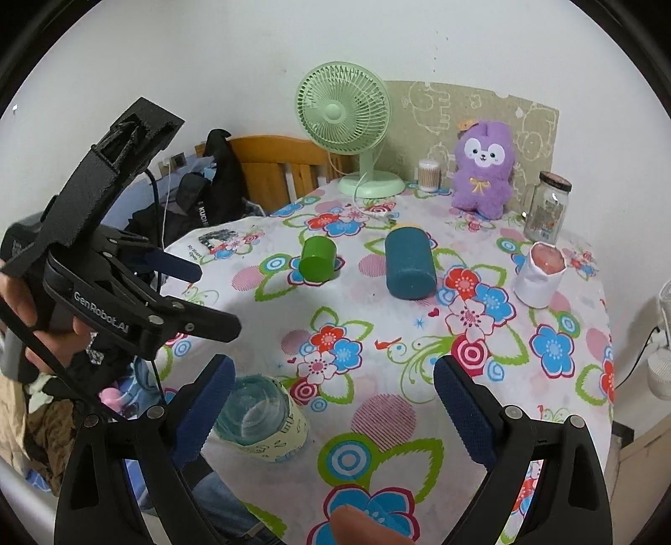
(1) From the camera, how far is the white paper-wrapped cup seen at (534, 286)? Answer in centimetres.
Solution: 26.6 centimetres
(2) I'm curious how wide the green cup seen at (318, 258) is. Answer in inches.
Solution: 1.8 inches
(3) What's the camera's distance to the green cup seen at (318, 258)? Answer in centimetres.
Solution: 34.2 centimetres
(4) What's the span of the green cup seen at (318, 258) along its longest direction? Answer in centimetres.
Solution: 6.7 centimetres
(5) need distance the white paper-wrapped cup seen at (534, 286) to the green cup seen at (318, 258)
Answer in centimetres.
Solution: 29.9 centimetres
